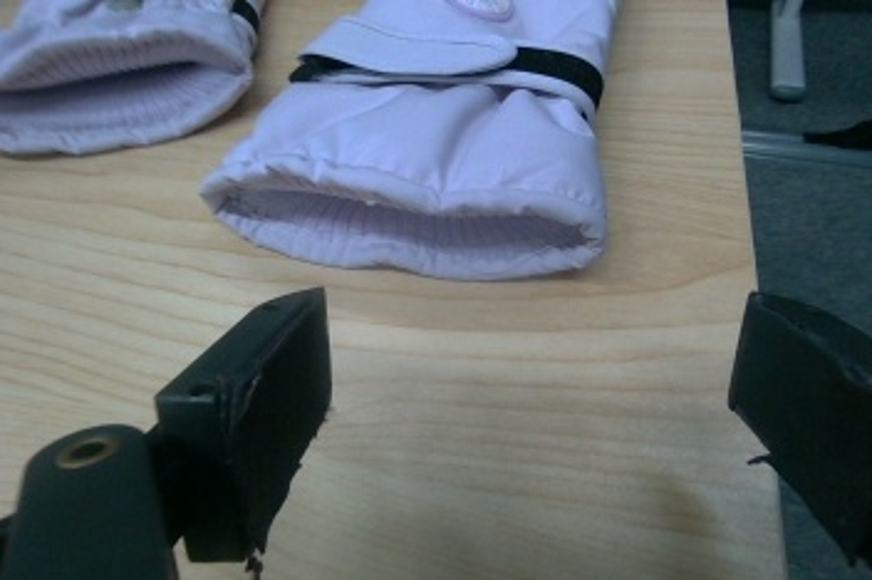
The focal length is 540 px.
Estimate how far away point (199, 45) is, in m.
0.20
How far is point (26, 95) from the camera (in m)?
0.20
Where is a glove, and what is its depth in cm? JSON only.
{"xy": [414, 164], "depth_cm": 13.5}
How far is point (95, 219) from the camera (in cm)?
18.6
